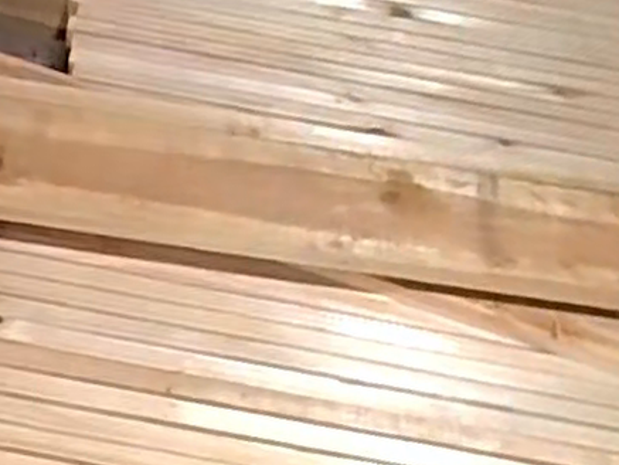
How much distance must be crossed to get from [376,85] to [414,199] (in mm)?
141

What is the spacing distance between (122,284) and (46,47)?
274mm

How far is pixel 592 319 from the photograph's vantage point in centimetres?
58.3

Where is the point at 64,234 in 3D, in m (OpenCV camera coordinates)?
(-0.140, 0.001, 0.572)

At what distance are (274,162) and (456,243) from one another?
0.112m

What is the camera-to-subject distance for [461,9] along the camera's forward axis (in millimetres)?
744

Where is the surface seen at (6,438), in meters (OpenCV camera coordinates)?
(-0.153, 0.104, 0.503)

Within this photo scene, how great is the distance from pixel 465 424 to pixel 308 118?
0.228m

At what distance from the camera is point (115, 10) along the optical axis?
0.694 meters

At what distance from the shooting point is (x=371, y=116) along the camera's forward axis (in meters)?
0.673

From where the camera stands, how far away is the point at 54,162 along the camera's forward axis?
0.558 metres

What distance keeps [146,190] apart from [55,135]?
6.1cm

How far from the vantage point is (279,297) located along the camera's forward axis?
0.581 metres

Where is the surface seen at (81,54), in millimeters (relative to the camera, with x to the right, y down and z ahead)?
(-149, -116, 663)

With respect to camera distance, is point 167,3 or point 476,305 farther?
point 167,3

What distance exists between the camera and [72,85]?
62.7 cm

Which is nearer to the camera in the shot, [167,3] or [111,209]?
[111,209]

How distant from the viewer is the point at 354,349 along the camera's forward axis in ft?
1.862

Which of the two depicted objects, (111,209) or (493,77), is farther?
(493,77)

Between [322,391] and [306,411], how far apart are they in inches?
0.61

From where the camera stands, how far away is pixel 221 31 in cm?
70.4
